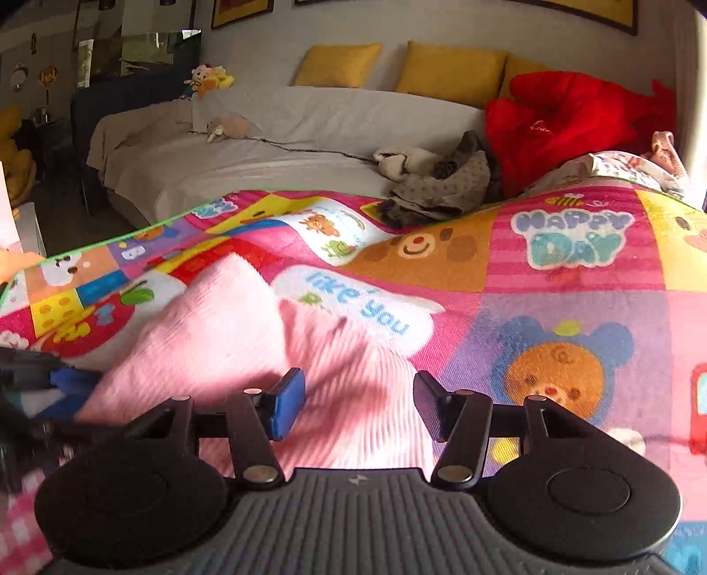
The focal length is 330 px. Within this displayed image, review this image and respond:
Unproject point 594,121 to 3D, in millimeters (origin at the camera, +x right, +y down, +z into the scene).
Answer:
(535, -403, 524)

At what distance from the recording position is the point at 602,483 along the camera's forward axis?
4.3cm

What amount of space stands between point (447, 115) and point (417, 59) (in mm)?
303

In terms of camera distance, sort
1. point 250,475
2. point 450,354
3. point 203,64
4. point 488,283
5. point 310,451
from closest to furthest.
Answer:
1. point 250,475
2. point 310,451
3. point 450,354
4. point 488,283
5. point 203,64

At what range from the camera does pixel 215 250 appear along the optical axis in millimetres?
313

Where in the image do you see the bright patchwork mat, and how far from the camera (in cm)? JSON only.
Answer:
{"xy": [552, 274], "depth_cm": 27.5}

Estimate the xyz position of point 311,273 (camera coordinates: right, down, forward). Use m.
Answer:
(-0.042, -0.023, 0.291)

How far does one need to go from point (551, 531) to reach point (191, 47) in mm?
2682

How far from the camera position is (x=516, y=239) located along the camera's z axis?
0.314m

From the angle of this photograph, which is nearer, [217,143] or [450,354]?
[450,354]

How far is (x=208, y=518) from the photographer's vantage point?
41mm

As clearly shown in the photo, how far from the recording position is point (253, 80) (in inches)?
57.85

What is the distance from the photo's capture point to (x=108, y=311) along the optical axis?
23.1 centimetres

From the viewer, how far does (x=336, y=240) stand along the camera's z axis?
0.478m

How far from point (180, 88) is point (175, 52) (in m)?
0.412

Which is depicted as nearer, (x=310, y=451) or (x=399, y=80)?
(x=310, y=451)

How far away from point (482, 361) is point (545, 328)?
69mm

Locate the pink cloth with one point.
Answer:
(248, 349)

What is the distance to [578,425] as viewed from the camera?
0.067 m
